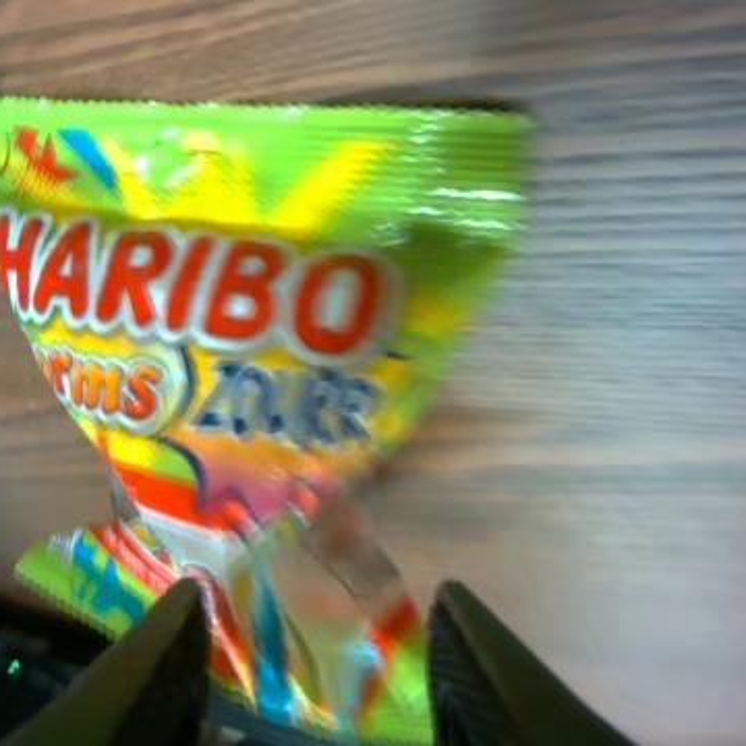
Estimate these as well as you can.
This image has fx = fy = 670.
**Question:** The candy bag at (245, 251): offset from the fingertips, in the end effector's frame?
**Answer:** 0.6 in left, then 1.3 in up, then 2.8 in forward

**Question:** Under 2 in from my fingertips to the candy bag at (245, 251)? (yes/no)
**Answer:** No

